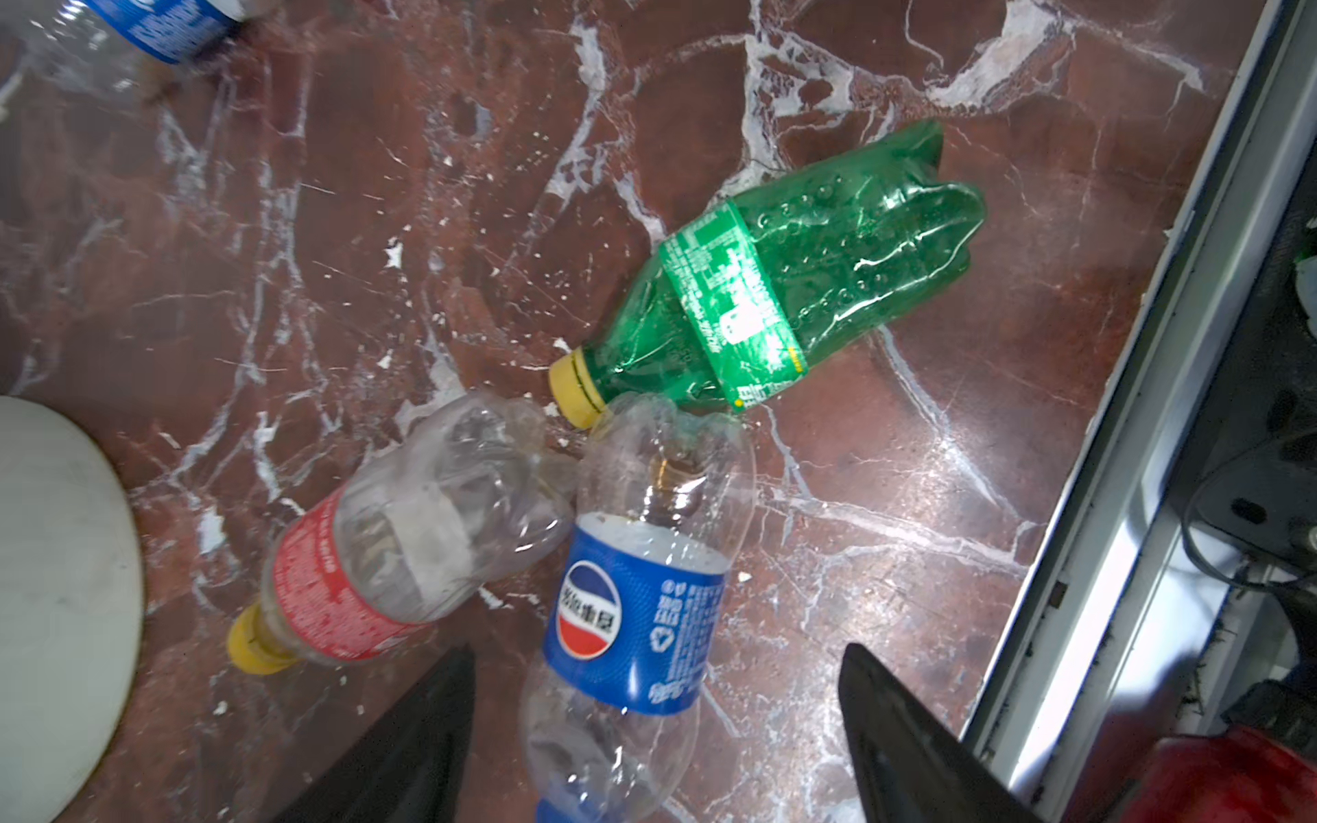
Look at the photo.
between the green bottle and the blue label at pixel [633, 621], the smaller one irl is the blue label.
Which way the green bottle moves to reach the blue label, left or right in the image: left.
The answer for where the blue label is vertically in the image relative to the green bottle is down.
